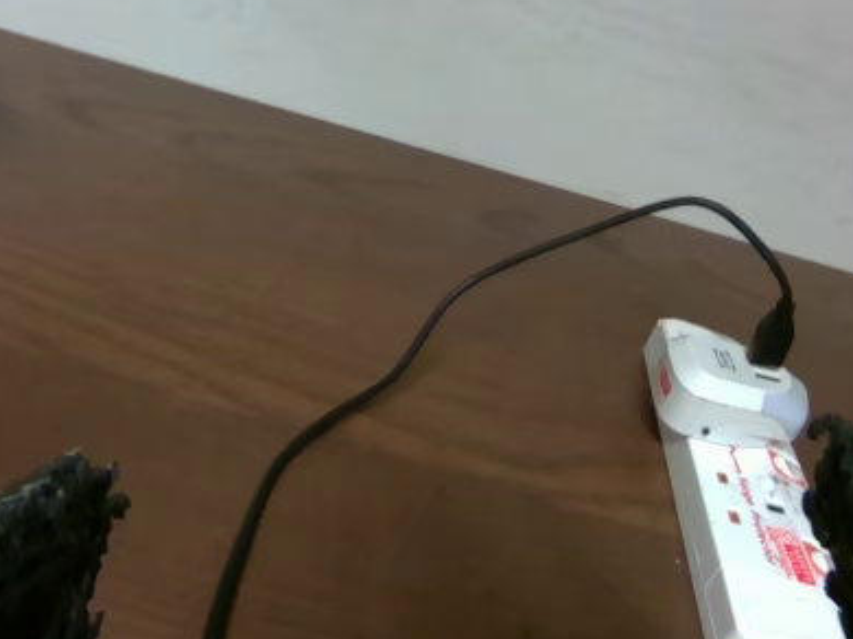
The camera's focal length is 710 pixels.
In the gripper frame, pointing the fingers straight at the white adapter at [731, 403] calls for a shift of 13.4 centimetres to the right and 12.9 centimetres down.
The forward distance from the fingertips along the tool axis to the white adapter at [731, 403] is 19.7 centimetres.
